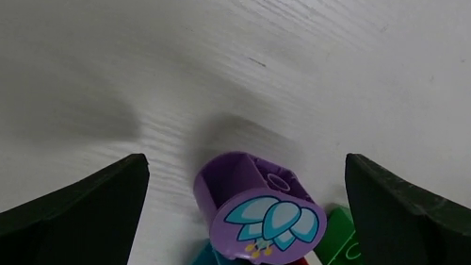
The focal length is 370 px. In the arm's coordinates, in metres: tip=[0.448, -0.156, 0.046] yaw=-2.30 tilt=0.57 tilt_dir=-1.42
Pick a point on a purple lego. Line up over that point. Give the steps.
Purple lego: pixel (260, 210)
Where the gripper would land: (222, 131)
Error right in the image ≈ 0.008 m
Error up in the image ≈ -0.027 m
Image right, in the arm's axes = (cos(yaw), sin(yaw)) = (cos(-2.30), sin(-2.30)) = (-0.666, -0.746)
Image up, in the arm's axes = (-sin(yaw), cos(yaw)) = (0.746, -0.666)
Move = error right × image right + error up × image up = 0.008 × (-0.666, -0.746) + (-0.027) × (0.746, -0.666) = (-0.025, 0.012) m
Goal = tip + move = (0.448, -0.156) + (-0.025, 0.012) = (0.423, -0.144) m
Length of the move = √((-0.025)² + 0.012²) = 0.028 m
Lined up already (within 0.02 m)? 0.028 ≥ 0.02, so no
